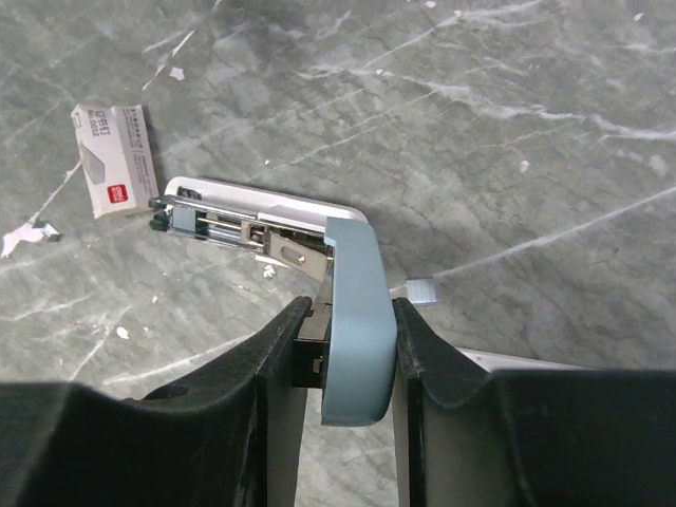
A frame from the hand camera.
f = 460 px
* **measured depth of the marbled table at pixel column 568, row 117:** 198mm.
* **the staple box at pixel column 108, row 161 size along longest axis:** 53mm.
